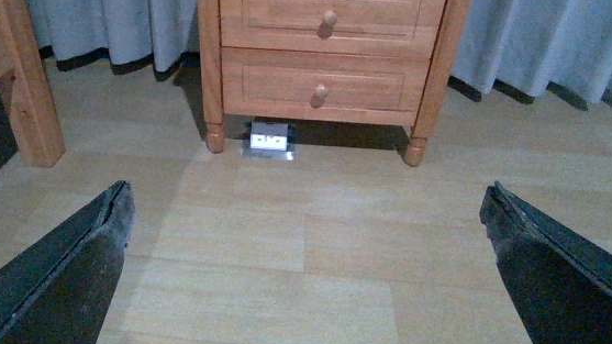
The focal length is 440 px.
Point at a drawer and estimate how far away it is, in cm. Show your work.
Position in the image: (295, 9)
Endpoints: (221, 5), (439, 18)
Span in the image = sqrt((439 - 221)^2 + (18 - 5)^2) = 218 px
True span: about 36.0 cm
Distance = focal length * true span / span in the image = 440 * 36.0 / 218 = 72.7 cm
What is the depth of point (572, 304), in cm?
7.6
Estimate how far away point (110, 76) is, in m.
1.23
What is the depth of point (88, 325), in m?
0.08
